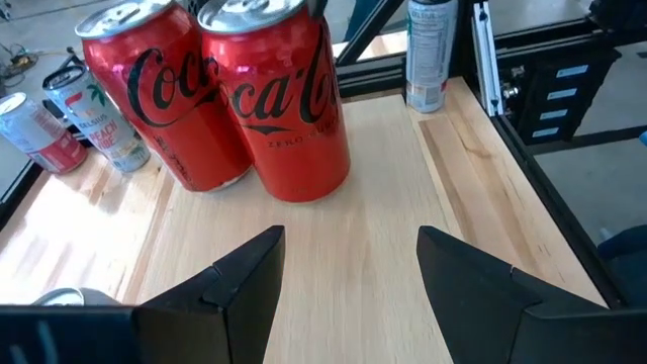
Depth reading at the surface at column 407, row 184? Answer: Close to 223 mm.
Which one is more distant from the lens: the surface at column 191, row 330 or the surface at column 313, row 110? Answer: The surface at column 313, row 110.
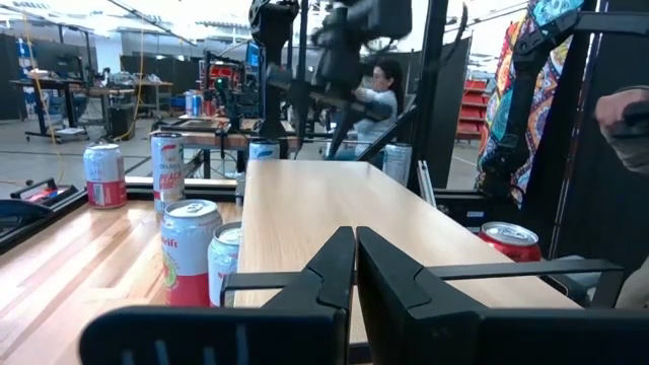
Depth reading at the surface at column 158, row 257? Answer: Close to 498 mm.
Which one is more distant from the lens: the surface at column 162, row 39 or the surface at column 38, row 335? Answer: The surface at column 162, row 39.
